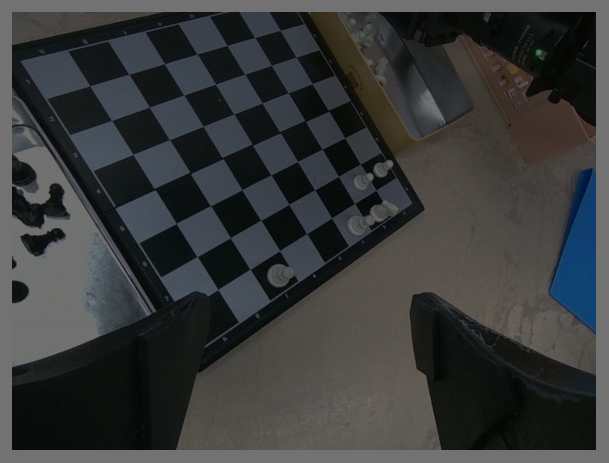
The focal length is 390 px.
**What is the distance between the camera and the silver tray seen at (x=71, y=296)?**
Approximately 29.9 cm.

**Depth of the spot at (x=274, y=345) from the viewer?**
Around 34.9 cm.

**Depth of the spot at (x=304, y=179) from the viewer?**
It's 37.7 cm away.

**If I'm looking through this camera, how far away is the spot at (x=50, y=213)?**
Estimated at 30.3 cm.

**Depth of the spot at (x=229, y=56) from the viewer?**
I'd estimate 37.4 cm.

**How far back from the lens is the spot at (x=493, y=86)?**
52.9 cm.

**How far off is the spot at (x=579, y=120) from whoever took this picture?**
About 45.7 cm.

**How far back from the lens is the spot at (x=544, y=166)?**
Looks like 55.0 cm.

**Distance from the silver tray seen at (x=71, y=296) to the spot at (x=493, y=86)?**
About 55.3 cm, straight-line.

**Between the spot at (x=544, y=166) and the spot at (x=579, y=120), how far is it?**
Straight line: 10.3 cm.

